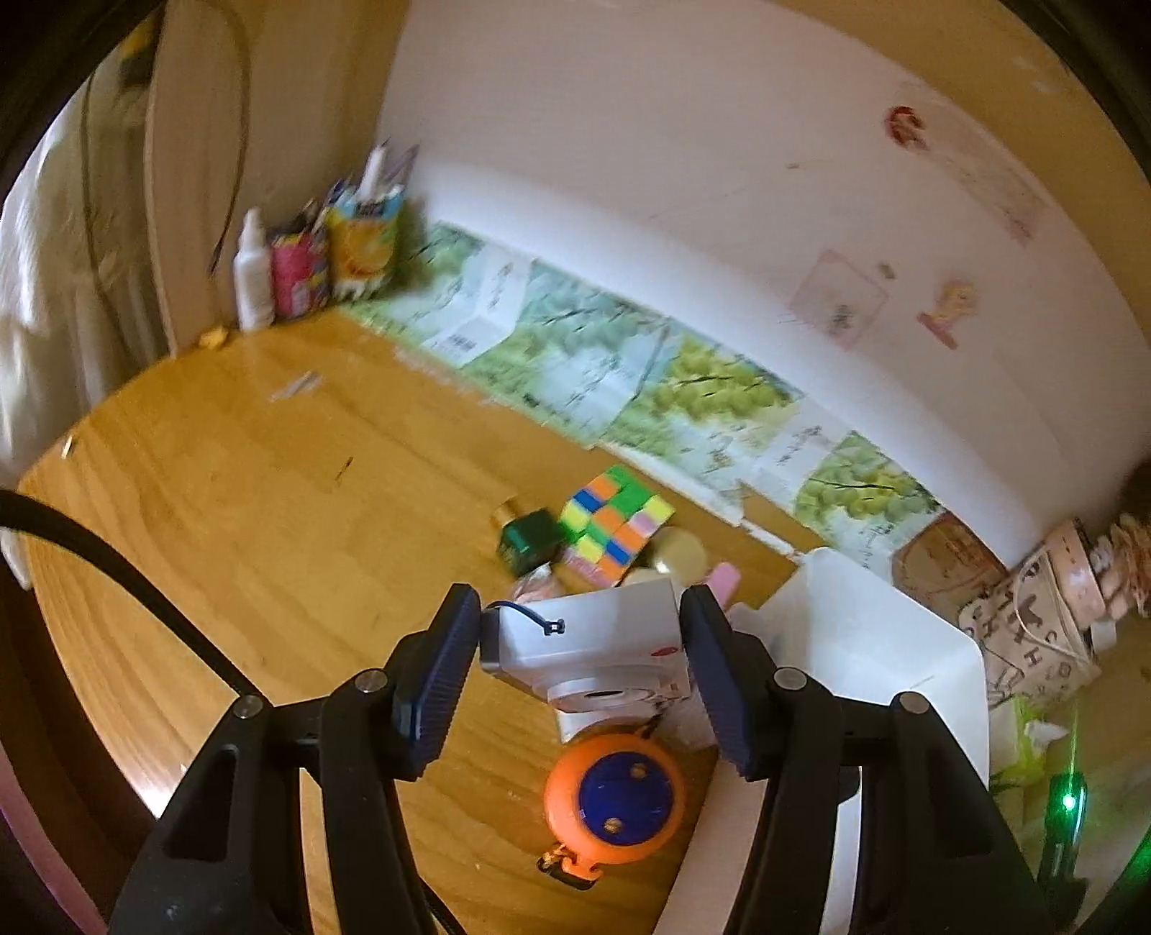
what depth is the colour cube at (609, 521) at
Measured from the camera, the colour cube at (609, 521) is 0.283 m away.
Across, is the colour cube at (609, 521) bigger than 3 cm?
Yes.
